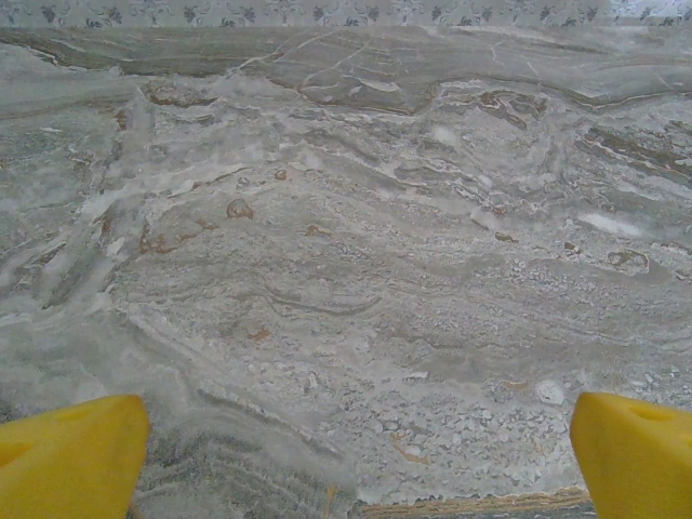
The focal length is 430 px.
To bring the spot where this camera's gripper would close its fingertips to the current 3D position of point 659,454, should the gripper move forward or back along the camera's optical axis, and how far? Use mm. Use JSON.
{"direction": "back", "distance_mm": 26}

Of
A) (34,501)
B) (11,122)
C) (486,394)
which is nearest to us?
(34,501)

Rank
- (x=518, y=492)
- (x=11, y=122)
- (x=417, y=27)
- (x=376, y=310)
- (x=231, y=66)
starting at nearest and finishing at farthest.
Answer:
1. (x=518, y=492)
2. (x=376, y=310)
3. (x=11, y=122)
4. (x=231, y=66)
5. (x=417, y=27)

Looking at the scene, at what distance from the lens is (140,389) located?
6.29 inches

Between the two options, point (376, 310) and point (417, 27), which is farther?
point (417, 27)

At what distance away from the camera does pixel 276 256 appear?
0.204m

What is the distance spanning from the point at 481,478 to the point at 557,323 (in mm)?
79

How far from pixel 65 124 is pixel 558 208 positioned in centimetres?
30.0

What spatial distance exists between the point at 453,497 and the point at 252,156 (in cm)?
20.2

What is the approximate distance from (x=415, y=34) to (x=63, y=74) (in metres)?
0.278

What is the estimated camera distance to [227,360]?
0.556 ft

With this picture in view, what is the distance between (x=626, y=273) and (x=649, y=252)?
0.024 meters

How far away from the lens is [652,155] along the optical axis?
276mm

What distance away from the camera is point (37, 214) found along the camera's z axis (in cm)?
21.2

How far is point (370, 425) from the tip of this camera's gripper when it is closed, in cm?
6.9

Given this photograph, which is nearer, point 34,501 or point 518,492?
point 34,501

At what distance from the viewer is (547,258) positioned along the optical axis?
0.699ft

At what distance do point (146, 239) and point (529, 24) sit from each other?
0.421m

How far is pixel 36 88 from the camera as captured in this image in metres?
0.284

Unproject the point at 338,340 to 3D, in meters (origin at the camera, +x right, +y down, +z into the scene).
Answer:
(-0.005, 0.034, 0.178)

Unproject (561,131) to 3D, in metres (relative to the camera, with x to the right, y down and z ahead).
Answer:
(0.144, -0.088, 0.287)

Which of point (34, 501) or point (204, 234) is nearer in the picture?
point (34, 501)

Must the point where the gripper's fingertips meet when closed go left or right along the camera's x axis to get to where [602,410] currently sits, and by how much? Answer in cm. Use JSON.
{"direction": "right", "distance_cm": 4.8}

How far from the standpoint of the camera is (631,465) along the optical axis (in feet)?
0.243

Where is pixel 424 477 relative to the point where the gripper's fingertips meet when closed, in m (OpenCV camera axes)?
(0.024, 0.040, 0.054)

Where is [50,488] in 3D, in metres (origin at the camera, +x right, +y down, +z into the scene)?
(-0.048, 0.036, 0.066)

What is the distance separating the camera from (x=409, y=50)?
34.9cm
